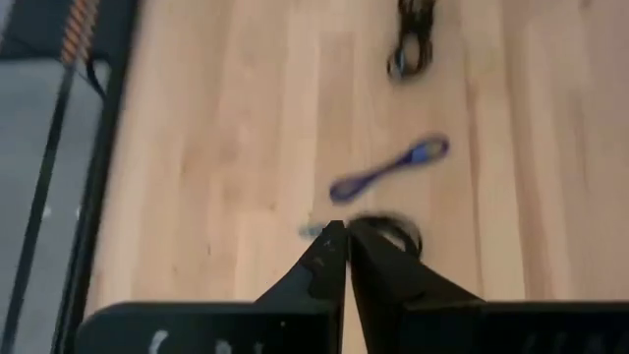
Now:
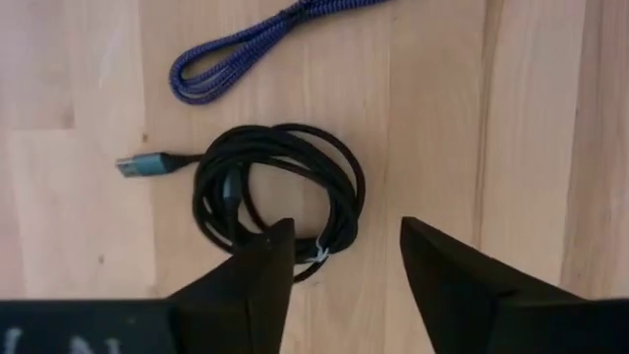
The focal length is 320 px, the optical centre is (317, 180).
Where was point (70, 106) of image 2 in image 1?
[276, 200]
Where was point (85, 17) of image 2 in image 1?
[289, 162]
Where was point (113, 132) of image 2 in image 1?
[296, 213]
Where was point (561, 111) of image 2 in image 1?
[510, 213]
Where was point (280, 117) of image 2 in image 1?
[378, 210]
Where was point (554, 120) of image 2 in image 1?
[507, 217]
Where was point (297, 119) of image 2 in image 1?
[386, 212]
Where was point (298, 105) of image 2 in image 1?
[387, 205]
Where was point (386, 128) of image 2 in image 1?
[428, 217]
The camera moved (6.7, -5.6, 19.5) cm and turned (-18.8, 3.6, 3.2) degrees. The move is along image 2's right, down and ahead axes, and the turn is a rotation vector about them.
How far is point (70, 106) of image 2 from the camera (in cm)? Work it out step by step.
In image 1: (276, 200)
Lens distortion: small
Corrected for the turn = (276, 200) rotated by (18.8, -3.6, -3.2) degrees = (252, 96)
Parallax in x = 252 − 70 = 182 px
Pixels from centre = 252 − 317 = -65 px
Depth = (focal length × move right − pixels from centre × move ahead) / parallax = (320 × 6.7 − (-65) × 19.5) / 182 = (2144 − (-1267.5)) / 182 = 3411.5 / 182 = 18.7 cm
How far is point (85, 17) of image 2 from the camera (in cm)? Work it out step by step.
In image 1: (289, 162)
Lens distortion: small
Corrected for the turn = (289, 162) rotated by (18.8, -3.6, -3.2) degrees = (261, 52)
Parallax in x = 261 − 85 = 176 px
Pixels from centre = 261 − 317 = -56 px
Depth = (focal length × move right − pixels from centre × move ahead) / parallax = (320 × 6.7 − (-56) × 19.5) / 176 = (2144 − (-1092)) / 176 = 3236 / 176 = 18.4 cm
